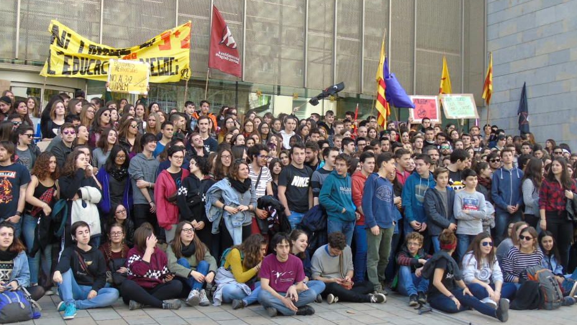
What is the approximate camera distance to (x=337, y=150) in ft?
31.2

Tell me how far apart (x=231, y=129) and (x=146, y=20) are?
7920mm

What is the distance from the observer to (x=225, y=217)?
861 cm

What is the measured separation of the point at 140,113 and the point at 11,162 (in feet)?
14.8

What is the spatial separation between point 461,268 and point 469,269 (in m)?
0.32

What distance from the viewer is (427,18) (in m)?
21.9

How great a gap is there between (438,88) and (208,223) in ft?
49.4

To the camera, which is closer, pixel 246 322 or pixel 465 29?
pixel 246 322

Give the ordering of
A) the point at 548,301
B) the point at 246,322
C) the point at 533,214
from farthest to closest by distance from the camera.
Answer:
the point at 533,214
the point at 548,301
the point at 246,322

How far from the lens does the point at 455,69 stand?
2233 centimetres

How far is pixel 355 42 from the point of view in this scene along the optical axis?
67.8 feet

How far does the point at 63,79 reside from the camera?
16.7m

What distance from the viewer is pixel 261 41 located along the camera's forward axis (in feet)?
62.5

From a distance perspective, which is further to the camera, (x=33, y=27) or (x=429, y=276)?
(x=33, y=27)

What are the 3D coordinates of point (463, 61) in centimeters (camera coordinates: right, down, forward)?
(636, -367, 2238)

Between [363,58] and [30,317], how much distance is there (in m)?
15.8

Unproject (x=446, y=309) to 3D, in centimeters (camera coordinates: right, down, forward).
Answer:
(203, 188, 785)

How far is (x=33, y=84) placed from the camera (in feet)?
54.0

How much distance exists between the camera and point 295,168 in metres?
9.41

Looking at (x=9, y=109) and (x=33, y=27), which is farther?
(x=33, y=27)

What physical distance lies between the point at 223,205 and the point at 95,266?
1.87 m

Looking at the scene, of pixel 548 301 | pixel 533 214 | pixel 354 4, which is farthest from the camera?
pixel 354 4

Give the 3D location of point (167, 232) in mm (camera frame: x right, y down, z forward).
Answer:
(-1701, 986, 8624)
